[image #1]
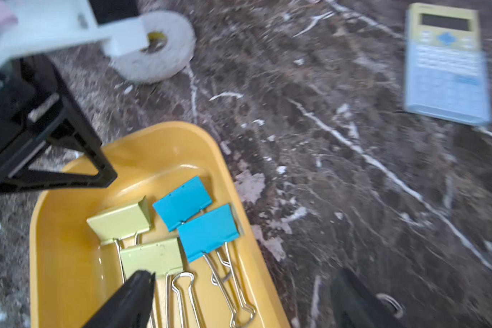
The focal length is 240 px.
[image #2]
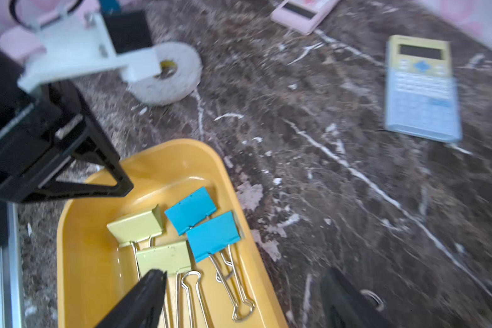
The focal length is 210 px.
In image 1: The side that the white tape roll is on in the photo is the left.
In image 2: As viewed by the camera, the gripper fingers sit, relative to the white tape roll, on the right.
